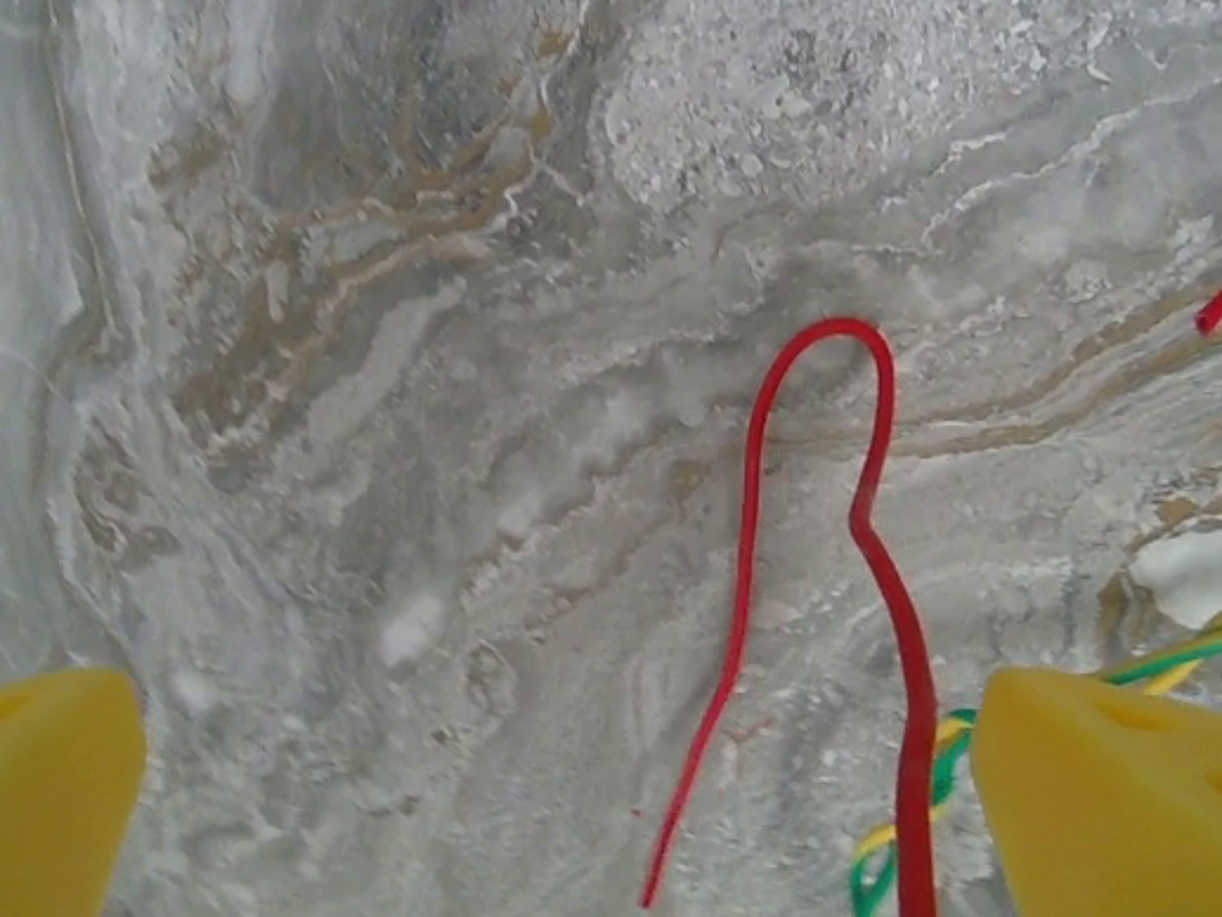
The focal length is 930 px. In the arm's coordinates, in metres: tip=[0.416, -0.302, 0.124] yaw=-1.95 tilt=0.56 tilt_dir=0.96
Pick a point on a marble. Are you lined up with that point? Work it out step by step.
Marble: at (310, 211)
Where the gripper would land: (832, 412)
Gap right in the image ~ -0.125 m
Gap up in the image ~ 0.029 m
Image right, in the arm's axes = (cos(yaw), sin(yaw)) = (cos(-1.95), sin(-1.95)) = (-0.370, -0.929)
Image up, in the arm's axes = (-sin(yaw), cos(yaw)) = (0.929, -0.370)
Move = gap right * image right + gap up * image up = -0.125 * (-0.370, -0.929) + 0.029 * (0.929, -0.370) = (0.073, 0.105) m
New position = tip + move = (0.416, -0.302) + (0.073, 0.105) = (0.489, -0.197) m
Distance to move = sqrt(0.073**2 + 0.105**2) = 0.128 m
Lined up (within 0.02 m)? 0.128 >= 0.02, so no
